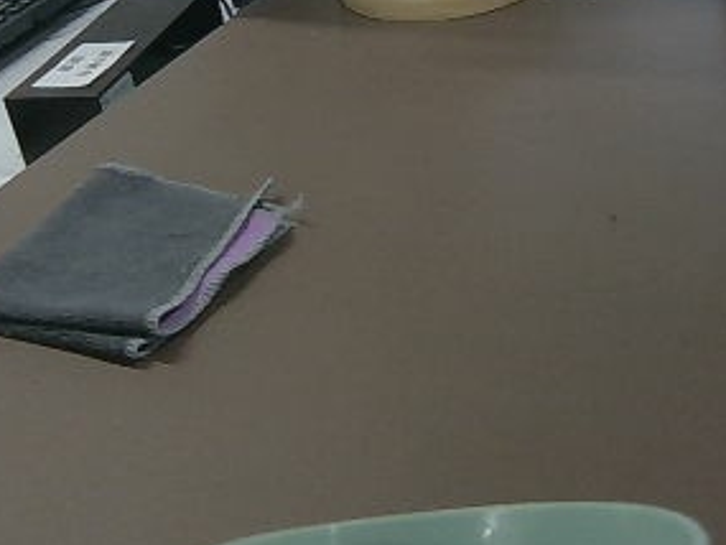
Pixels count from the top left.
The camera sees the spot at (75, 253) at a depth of 0.567 m.
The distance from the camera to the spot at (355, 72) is 0.718 m.
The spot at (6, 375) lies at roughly 0.513 m from the camera.
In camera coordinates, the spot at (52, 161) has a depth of 0.683 m.
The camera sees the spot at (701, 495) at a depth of 0.390 m.
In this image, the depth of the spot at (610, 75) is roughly 0.654 m.
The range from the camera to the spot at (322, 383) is 0.472 m.
